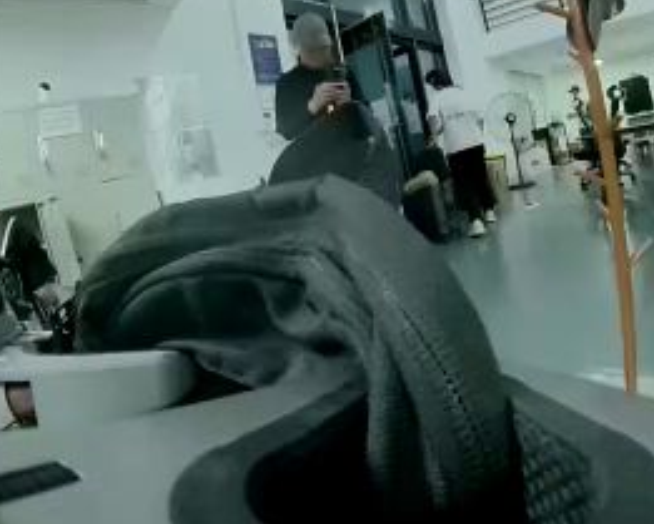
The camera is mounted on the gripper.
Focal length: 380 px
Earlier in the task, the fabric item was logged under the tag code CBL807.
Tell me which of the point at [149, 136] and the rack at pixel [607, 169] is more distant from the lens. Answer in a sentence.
That's the point at [149, 136].

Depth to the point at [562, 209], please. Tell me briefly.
3.27 m or so.

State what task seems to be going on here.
The task may be handling the dark fabric item in the foreground, though no clear action is visible.

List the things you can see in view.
In view are a dark fabric item, a mesh chair back, people, a standing fan, a wooden coat stand, pale cabinets, a blue wall sign and glass doors.

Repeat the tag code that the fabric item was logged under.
The fabric item was logged under tag code CBL807.

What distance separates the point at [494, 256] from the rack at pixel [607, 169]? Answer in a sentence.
My estimate is 2.21 m.

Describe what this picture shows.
A dark, crumpled piece of fabric fills the foreground of a bright indoor room, with a person in a cap holding a small device, another person in a white top, a standing fan and a wooden coat stand behind it.

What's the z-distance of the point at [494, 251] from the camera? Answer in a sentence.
Its depth is about 2.84 m.

